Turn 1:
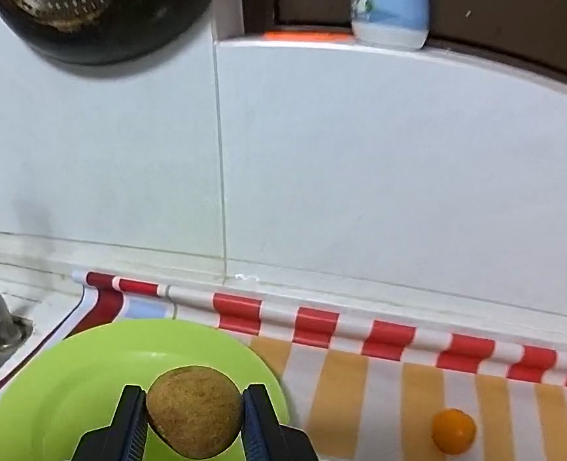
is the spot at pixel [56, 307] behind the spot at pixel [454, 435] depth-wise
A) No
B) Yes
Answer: B
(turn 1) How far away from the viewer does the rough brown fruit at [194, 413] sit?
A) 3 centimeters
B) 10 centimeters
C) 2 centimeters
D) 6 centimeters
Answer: B
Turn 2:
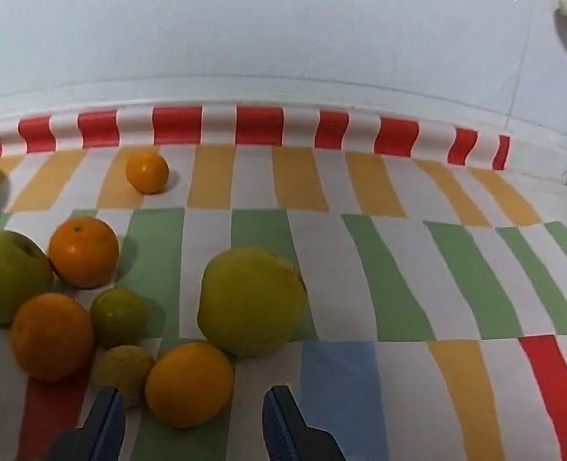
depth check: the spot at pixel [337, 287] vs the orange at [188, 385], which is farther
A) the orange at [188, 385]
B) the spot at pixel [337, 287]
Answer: B
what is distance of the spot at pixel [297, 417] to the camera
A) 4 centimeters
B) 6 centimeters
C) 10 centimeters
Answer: C
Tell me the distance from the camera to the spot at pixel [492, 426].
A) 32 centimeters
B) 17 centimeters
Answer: B
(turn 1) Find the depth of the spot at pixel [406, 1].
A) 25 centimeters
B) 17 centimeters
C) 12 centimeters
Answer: A
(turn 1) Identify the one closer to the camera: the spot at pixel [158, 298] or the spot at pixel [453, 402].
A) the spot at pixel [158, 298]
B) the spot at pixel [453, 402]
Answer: B
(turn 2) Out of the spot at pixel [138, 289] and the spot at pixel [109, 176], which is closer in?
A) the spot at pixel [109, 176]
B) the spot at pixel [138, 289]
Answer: B
